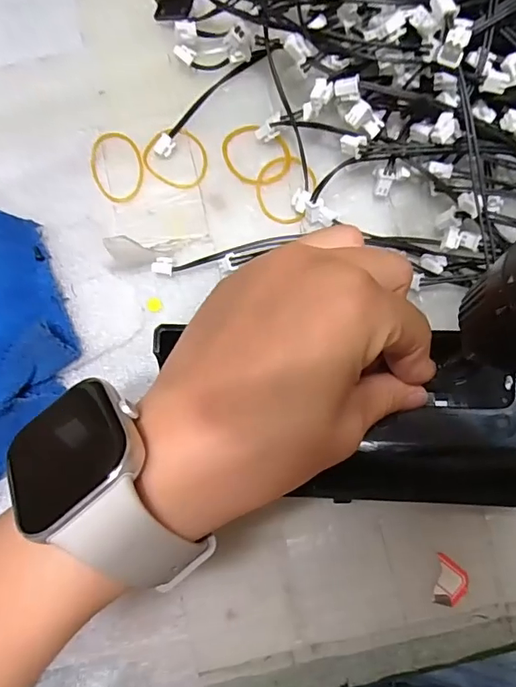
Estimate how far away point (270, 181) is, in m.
0.221
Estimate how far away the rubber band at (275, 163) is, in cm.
22.4
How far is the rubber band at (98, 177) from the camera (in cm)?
22.8
